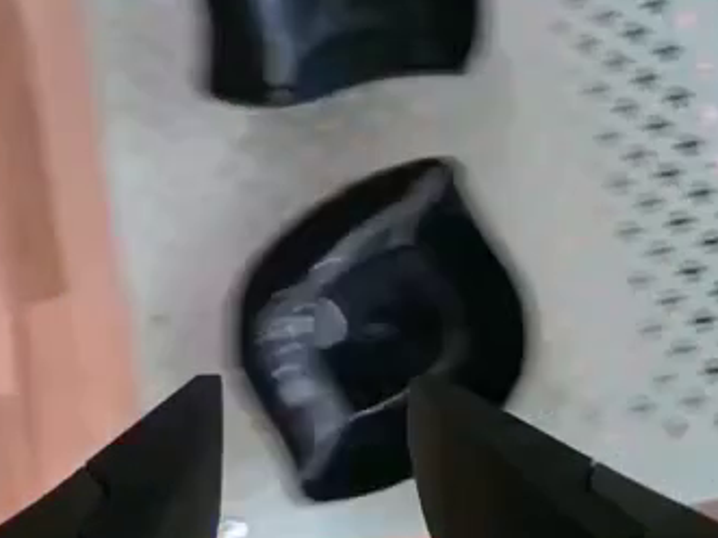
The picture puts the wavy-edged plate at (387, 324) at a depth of 226 mm.
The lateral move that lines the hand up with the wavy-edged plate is 30 mm right.
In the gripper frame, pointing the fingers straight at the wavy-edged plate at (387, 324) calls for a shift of 30 mm right and 37 mm down.
